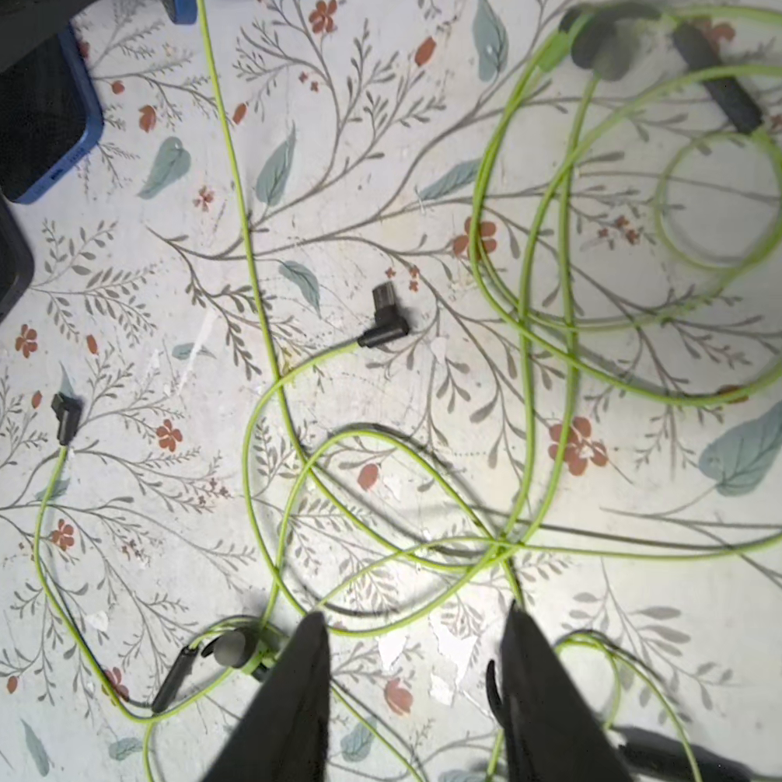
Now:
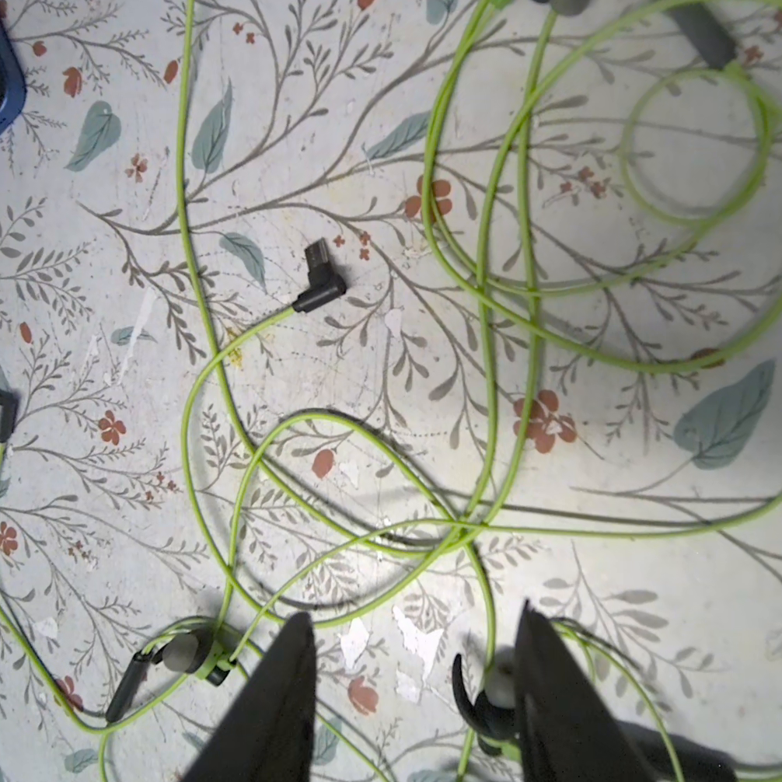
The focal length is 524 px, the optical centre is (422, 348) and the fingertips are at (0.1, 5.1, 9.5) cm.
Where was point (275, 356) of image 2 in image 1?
[326, 375]
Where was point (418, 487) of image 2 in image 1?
[458, 503]
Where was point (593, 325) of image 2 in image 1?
[625, 359]
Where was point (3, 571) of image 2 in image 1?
[58, 566]
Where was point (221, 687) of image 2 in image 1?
[261, 683]
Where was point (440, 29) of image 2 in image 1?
[490, 86]
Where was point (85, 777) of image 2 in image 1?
[128, 765]
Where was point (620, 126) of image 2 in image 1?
[654, 180]
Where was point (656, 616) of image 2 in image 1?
[679, 632]
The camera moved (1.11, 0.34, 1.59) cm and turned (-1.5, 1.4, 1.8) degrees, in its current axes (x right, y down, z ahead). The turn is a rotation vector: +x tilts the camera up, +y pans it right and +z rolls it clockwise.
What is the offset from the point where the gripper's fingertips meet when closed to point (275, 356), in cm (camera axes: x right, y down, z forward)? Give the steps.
Same point in image 1: (326, 375)
Lens distortion: small
Corrected for the turn = (326, 375) rotated by (1.5, -1.4, -1.8) degrees = (314, 365)
Disparity in x = 314 - 275 = 39 px
Pixels from centre = 314 - 422 = -108 px
Depth = (focal length * move right - pixels from centre * move ahead) / disparity = (524 * 1.11 - (-108) * 1.59) / 39 = (581.64 - (-171.72)) / 39 = 753.36 / 39 = 19.3 cm
Right of the camera = (x - centre x) * depth / focal length = (275 - 422) * 19.3 / 524 = -5.4 cm
Down from the camera = (y - centre y) * depth / focal length = (356 - 348) * 19.3 / 524 = 0.3 cm
From the fingertips = (right, down, depth) - fingertips = (-5.4, 0.3, 19.3) - (0.1, 5.1, 9.5) = (-5.5, -4.8, 9.8) cm
Would closing now pinch that exact spot? no
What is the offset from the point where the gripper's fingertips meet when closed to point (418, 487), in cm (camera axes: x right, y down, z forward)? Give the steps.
Same point in image 1: (458, 503)
Lens distortion: small
Corrected for the turn = (458, 503) rotated by (1.5, -1.4, -1.8) degrees = (450, 487)
Disparity in x = 450 - 418 = 32 px
Pixels from centre = 450 - 422 = 28 px
Depth = (focal length * move right - pixels from centre * move ahead) / disparity = (524 * 1.11 - 28 * 1.59) / 32 = (581.64 - 44.52) / 32 = 537.12 / 32 = 16.8 cm
Right of the camera ~ -0.1 cm
Down from the camera ~ 4.2 cm
From the fingertips = (right, down, depth) - fingertips = (-0.1, 4.2, 16.8) - (0.1, 5.1, 9.5) = (-0.2, -0.9, 7.3) cm
Would closing now pinch that exact spot? no
